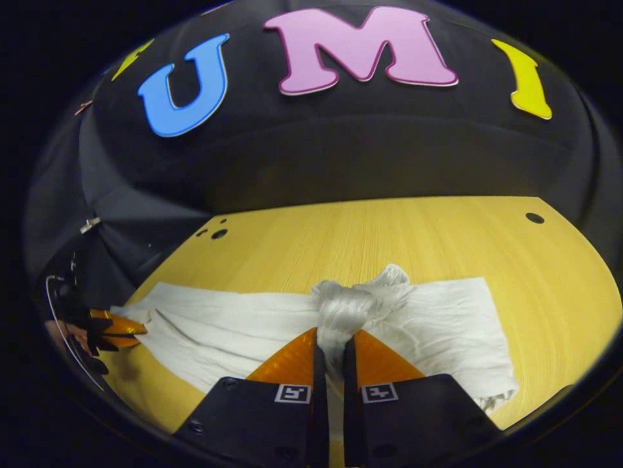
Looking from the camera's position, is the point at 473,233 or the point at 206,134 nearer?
the point at 473,233

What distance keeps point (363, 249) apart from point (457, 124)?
409 mm

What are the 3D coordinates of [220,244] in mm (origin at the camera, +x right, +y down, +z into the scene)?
(-251, 30, 535)

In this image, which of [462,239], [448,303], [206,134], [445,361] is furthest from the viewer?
[206,134]

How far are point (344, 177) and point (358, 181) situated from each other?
39 mm

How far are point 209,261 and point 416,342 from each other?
0.475 meters

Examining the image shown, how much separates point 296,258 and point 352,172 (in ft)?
0.930

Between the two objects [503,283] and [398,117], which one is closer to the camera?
[503,283]

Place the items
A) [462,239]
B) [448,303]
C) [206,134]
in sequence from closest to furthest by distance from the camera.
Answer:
[448,303] < [462,239] < [206,134]

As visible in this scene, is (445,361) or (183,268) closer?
(445,361)

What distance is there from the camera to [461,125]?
0.335m

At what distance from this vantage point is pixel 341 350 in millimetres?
105

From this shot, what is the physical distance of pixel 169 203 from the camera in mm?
651

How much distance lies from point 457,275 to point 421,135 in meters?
0.358

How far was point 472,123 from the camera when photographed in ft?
1.045

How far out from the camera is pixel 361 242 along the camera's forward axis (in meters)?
0.392

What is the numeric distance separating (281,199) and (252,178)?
0.365 feet

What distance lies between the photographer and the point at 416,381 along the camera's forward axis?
0.056 metres

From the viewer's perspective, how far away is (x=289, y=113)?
39.0 centimetres

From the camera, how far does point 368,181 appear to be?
51.2 centimetres

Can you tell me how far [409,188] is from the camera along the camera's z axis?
50.0 cm

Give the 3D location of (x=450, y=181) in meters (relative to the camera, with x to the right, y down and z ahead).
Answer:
(0.367, -0.164, 0.455)

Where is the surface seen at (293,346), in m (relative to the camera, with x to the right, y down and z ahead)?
(-0.013, 0.075, 0.107)
